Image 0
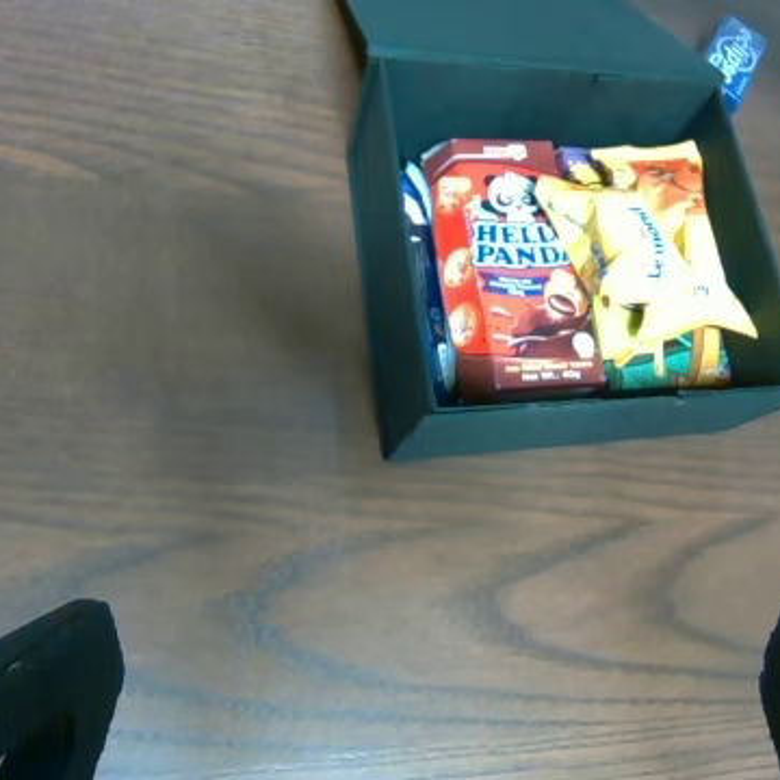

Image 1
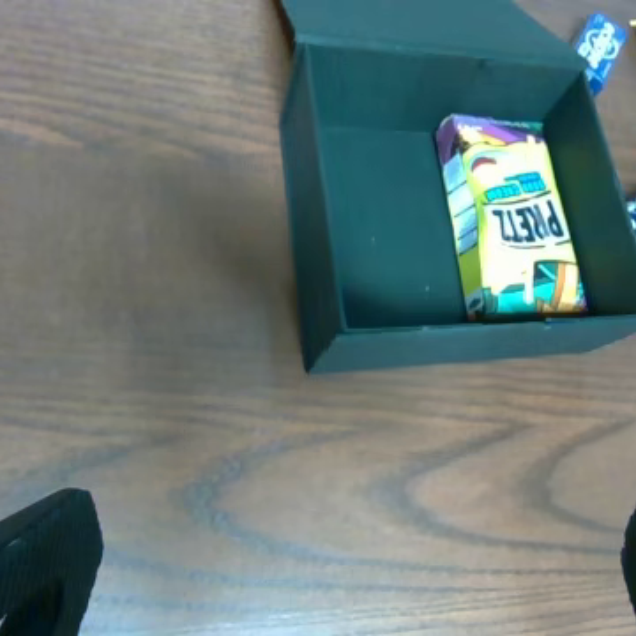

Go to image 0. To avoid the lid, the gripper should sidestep left.
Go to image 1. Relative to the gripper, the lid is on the right.
